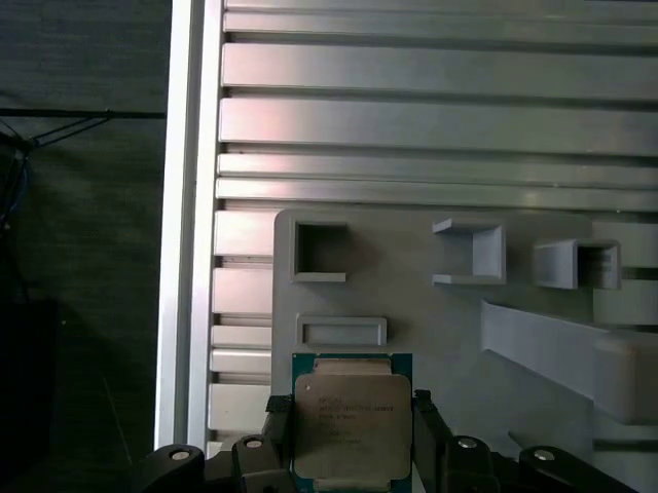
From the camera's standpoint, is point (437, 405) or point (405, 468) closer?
point (405, 468)

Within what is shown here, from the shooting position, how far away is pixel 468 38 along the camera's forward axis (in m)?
0.289

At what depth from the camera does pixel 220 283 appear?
0.928ft

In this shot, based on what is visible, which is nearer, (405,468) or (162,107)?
(405,468)

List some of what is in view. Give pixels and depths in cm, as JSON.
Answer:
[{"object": "grey tray", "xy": [432, 318], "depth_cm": 27.4}, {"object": "slatted counter", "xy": [411, 123], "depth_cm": 28.6}]

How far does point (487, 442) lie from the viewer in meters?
0.266

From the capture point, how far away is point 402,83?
28.7 centimetres

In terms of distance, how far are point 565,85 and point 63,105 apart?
130.5cm

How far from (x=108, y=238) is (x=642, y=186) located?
1.195 metres

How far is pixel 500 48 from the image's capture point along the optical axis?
289 mm

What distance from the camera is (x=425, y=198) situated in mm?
284

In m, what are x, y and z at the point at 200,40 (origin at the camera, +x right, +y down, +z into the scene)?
(-0.091, -0.151, 0.291)

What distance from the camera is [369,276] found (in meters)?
0.275

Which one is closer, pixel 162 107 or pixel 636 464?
pixel 636 464

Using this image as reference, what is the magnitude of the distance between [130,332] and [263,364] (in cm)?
98.9

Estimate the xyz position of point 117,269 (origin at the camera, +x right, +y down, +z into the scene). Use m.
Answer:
(-0.585, 0.053, 1.133)

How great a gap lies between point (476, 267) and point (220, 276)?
17.3 centimetres

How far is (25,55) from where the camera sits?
3.816ft
